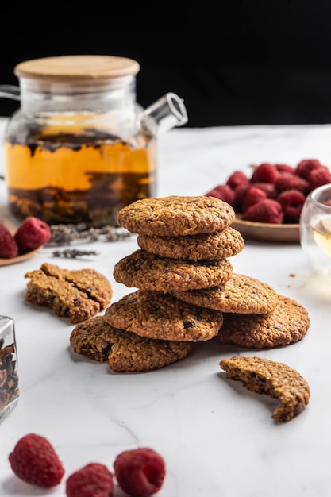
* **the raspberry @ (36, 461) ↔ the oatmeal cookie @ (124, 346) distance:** 11 centimetres.
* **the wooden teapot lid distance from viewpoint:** 89 centimetres.
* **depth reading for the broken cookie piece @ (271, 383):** 66 centimetres.
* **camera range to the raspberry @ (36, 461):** 59 centimetres.
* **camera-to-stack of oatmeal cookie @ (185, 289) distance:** 68 centimetres.
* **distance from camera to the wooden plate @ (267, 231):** 89 centimetres.
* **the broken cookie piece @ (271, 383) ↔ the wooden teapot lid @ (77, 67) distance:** 33 centimetres.
